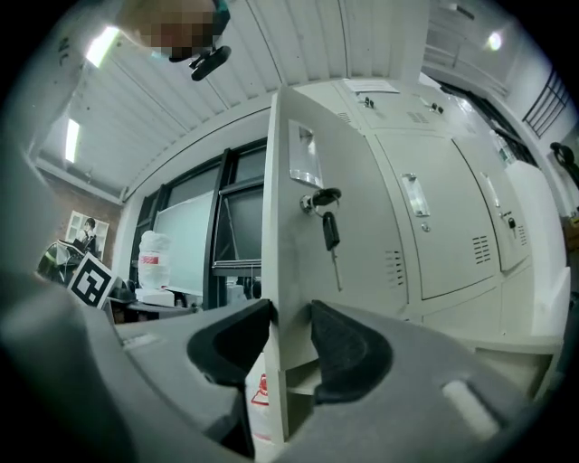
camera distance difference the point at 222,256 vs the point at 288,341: 122.2cm
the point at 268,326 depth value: 10.2cm
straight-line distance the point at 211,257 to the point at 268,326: 133.2cm
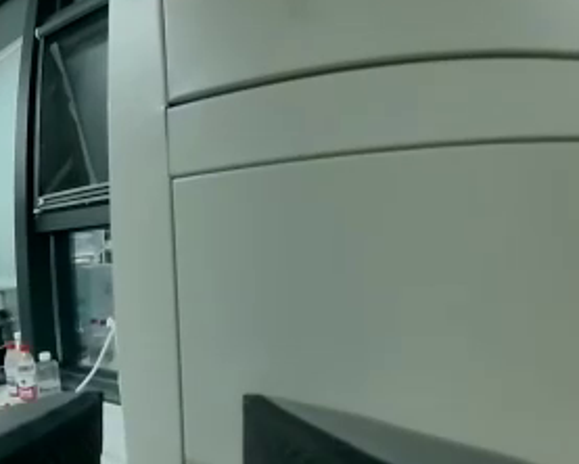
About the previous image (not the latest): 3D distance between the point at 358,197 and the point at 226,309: 19.4cm
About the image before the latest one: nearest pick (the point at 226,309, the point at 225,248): the point at 226,309
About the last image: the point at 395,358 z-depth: 10.8cm
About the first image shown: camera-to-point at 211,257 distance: 120.2cm
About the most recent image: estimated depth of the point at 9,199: 99.3cm
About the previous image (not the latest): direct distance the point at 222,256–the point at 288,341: 140.9cm
